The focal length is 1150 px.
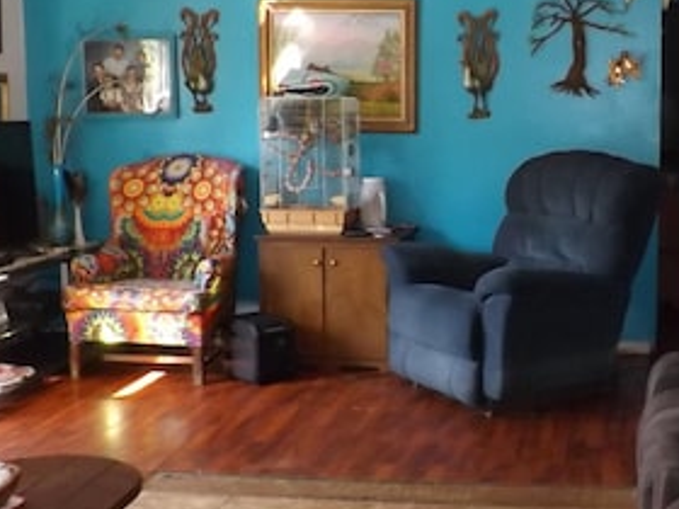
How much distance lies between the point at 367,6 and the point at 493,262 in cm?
147

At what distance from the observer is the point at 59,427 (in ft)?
15.7

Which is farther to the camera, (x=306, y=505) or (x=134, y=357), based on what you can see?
(x=134, y=357)

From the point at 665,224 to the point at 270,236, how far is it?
2436mm

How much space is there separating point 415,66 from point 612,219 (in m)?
1.48

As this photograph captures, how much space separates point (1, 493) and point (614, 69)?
12.4ft

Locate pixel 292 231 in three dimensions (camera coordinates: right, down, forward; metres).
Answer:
(-0.22, -0.11, 5.60)

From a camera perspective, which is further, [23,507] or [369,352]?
[369,352]

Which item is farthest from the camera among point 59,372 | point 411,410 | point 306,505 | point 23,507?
point 59,372

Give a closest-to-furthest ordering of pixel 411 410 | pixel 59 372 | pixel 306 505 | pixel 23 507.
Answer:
pixel 23 507, pixel 306 505, pixel 411 410, pixel 59 372

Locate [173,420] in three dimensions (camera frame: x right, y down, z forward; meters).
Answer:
(-0.66, 0.67, 4.79)

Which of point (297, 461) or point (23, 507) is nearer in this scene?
point (23, 507)

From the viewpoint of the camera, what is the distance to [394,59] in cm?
575

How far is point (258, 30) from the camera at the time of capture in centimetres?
591

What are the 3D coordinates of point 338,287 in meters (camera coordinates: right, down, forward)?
(0.00, 0.16, 5.50)

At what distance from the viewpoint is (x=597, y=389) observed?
4876 millimetres

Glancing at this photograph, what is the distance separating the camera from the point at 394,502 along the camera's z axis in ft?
12.3

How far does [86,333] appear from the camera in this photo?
216 inches

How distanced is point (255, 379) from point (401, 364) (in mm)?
692

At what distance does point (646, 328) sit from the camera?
5.67 m

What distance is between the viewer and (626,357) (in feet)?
18.3

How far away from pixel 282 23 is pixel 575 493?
306 cm

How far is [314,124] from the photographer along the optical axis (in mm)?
5754
